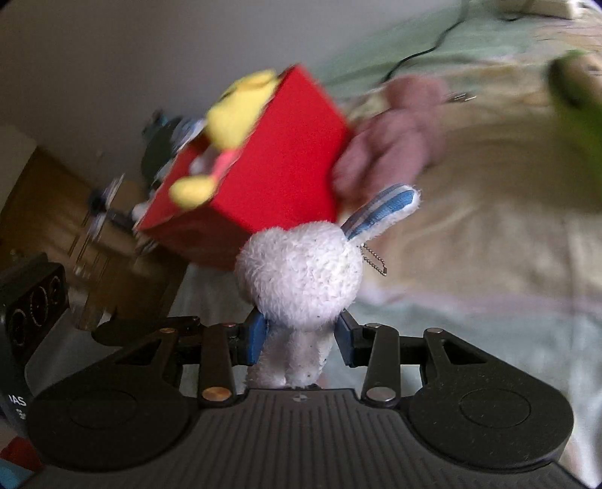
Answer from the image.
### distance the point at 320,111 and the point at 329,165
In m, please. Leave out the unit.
0.062

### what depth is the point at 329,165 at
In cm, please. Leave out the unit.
29.3

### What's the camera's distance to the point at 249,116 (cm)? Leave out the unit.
22.8

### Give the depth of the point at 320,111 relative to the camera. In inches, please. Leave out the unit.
11.2

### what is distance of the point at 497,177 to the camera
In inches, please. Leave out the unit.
7.5

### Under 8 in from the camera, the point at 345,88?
No.

